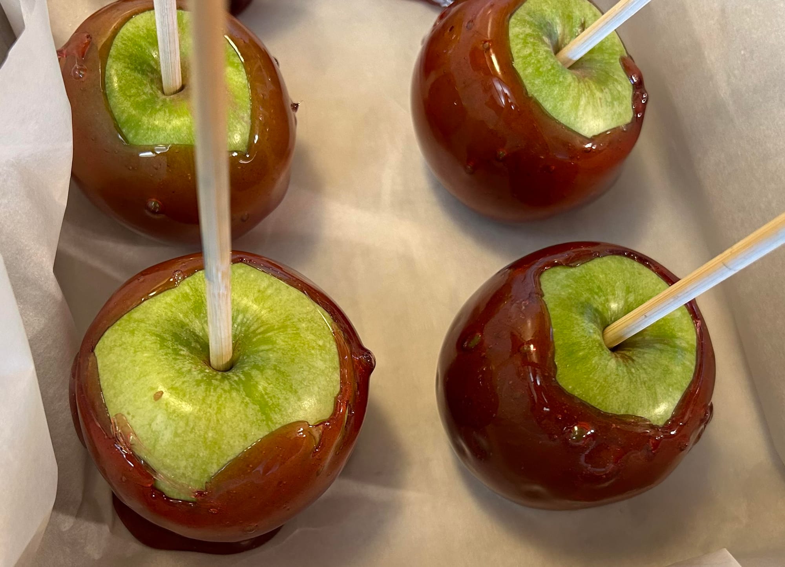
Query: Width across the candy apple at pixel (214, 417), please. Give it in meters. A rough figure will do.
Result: The candy apple at pixel (214, 417): about 0.08 meters.
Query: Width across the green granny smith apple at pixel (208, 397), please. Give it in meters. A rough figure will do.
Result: The green granny smith apple at pixel (208, 397): about 0.06 meters.
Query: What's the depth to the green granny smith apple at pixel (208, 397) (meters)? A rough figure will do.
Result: Approximately 0.31 meters.
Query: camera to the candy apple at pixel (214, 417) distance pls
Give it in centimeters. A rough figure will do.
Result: I'd say 31 centimeters.
